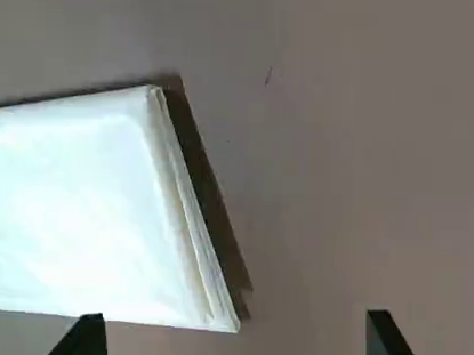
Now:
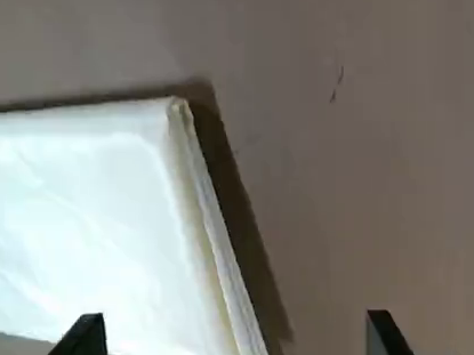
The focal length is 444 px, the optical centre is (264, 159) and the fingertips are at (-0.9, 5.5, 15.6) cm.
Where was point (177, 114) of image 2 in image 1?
[155, 99]
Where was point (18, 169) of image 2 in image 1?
[23, 153]
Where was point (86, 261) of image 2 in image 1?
[80, 233]
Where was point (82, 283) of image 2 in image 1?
[78, 253]
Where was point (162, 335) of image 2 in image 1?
[146, 294]
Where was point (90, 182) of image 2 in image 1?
[84, 160]
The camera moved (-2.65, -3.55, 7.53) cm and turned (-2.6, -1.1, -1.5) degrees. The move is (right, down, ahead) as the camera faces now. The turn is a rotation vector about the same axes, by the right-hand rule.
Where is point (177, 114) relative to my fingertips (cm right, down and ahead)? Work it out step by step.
Same point in image 1: (155, 99)
Lens distortion: small
Without the rotation = (155, 99) rotated by (2.6, 1.1, 1.5) degrees = (165, 76)
Shift in y = 76 - 114 = -38 px
Pixels from centre = 76 - 159 = -83 px
Depth = (focal length * move down - pixels from centre * move ahead) / shift = (444 * (-3.55) - (-83) * 7.53) / (-38) = (-1576.2 - (-624.99)) / (-38) = -951.21 / (-38) = 25.0 cm
Right of the camera = (x - centre x) * depth / focal length = (177 - 264) * 25.0 / 444 = -4.9 cm
Down from the camera = (y - centre y) * depth / focal length = (114 - 159) * 25.0 / 444 = -2.5 cm
Offset = (right, down, depth) - fingertips = (-4.9, -2.5, 25.0) - (-0.9, 5.5, 15.6) = (-4.0, -8.0, 9.4) cm
Is that point where the fingertips would close? no
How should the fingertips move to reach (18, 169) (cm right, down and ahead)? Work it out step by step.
Same point in image 1: (23, 153)
Lens distortion: small
Without the rotation = (23, 153) rotated by (2.6, 1.1, 1.5) degrees = (34, 127)
Shift in y = 127 - 169 = -42 px
Pixels from centre = 127 - 159 = -32 px
Depth = (focal length * move down - pixels from centre * move ahead) / shift = (444 * (-3.55) - (-32) * 7.53) / (-42) = (-1576.2 - (-240.96)) / (-42) = -1335.24 / (-42) = 31.8 cm
Right of the camera = (x - centre x) * depth / focal length = (18 - 264) * 31.8 / 444 = -17.6 cm
Down from the camera = (y - centre y) * depth / focal length = (169 - 159) * 31.8 / 444 = 0.7 cm
Offset = (right, down, depth) - fingertips = (-17.6, 0.7, 31.8) - (-0.9, 5.5, 15.6) = (-16.7, -4.8, 16.2) cm
Is that point where the fingertips would close? no
